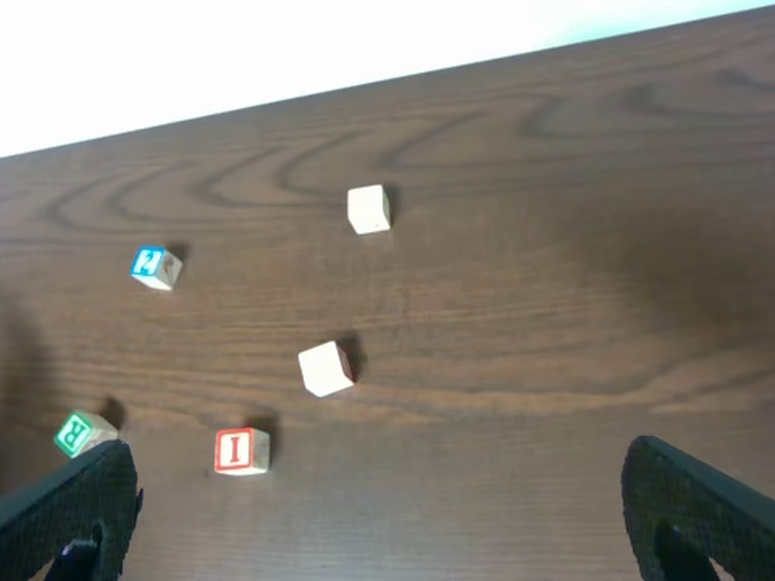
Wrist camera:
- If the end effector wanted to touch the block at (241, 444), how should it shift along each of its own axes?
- 9.8 centimeters left, 19.6 centimeters down, 23.3 centimeters forward
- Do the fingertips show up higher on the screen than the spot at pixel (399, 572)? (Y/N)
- Y
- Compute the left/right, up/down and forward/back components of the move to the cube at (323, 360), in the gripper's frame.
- 3.8 centimeters left, 14.5 centimeters down, 26.9 centimeters forward
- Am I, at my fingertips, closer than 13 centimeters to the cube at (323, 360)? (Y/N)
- N
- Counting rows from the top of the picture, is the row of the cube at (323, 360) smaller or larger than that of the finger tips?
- smaller
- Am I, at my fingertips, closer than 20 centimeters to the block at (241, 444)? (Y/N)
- N
